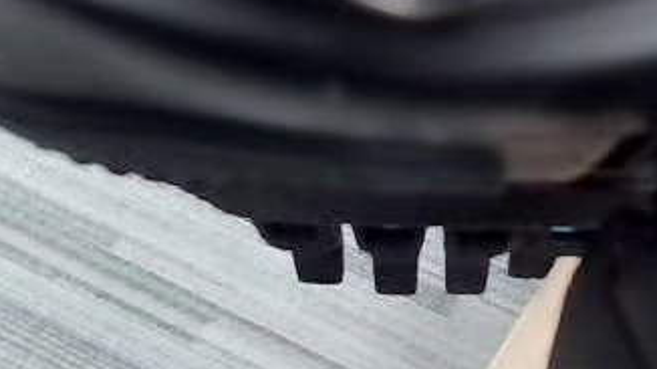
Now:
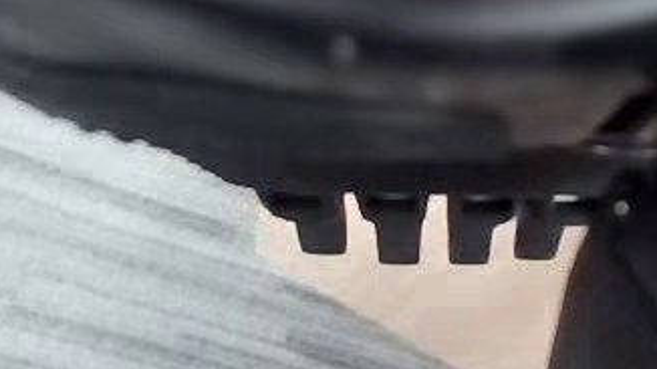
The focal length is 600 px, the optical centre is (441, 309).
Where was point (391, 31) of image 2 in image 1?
moved
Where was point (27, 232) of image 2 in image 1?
out of view
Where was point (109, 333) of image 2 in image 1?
out of view
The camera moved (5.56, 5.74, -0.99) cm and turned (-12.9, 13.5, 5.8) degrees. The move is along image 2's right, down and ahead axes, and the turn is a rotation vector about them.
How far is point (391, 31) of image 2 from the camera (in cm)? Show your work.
Match in image 1: it moved, so can't triangulate
Depth ≈ 4.4 cm
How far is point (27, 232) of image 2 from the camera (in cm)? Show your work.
Match in image 1: out of view, so can't triangulate
Depth ≈ 55.8 cm
